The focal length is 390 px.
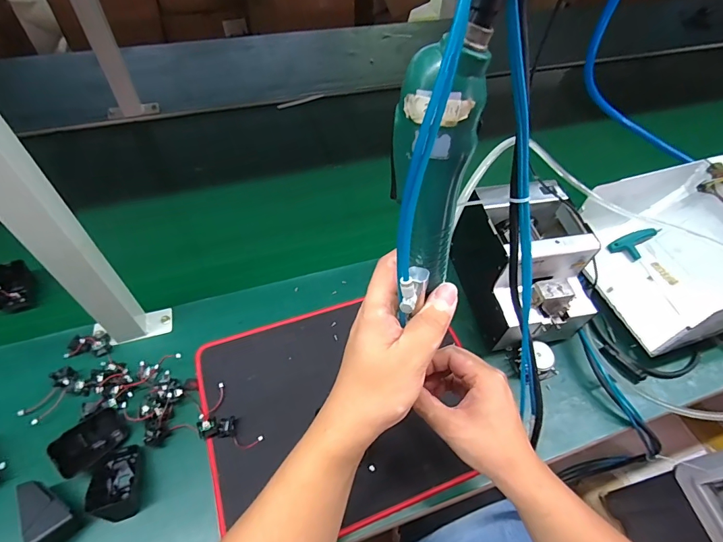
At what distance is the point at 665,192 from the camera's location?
62.8 centimetres

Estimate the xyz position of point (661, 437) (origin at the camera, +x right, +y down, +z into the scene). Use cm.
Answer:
(94.2, 52.4, 123.1)

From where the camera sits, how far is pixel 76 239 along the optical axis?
388mm

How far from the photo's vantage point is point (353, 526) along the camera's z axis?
0.42 metres

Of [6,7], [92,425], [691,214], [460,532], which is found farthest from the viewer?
[6,7]

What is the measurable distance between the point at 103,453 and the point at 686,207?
34.46 inches

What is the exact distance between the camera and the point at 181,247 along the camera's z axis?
2.249ft

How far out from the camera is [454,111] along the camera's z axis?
20.5 cm

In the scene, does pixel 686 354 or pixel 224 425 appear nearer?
pixel 224 425

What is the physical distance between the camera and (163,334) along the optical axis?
534 mm

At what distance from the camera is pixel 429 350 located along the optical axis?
0.28 m

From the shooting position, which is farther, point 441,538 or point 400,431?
point 441,538

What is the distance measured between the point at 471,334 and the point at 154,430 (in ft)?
1.37

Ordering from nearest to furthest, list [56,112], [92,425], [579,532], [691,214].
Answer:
[579,532], [92,425], [691,214], [56,112]

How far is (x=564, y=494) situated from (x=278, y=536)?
0.25 m

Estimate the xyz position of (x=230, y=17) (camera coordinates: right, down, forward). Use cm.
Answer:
(-49.5, -96.3, 148.8)

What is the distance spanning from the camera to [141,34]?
1428 mm

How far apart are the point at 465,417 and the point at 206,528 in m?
0.29

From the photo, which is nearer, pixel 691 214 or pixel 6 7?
pixel 691 214

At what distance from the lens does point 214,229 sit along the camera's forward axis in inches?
28.66

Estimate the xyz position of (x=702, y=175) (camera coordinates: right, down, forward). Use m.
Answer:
(0.508, -0.142, 0.585)

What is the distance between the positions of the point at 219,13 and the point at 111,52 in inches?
37.50

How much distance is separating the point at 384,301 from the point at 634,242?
53.8cm
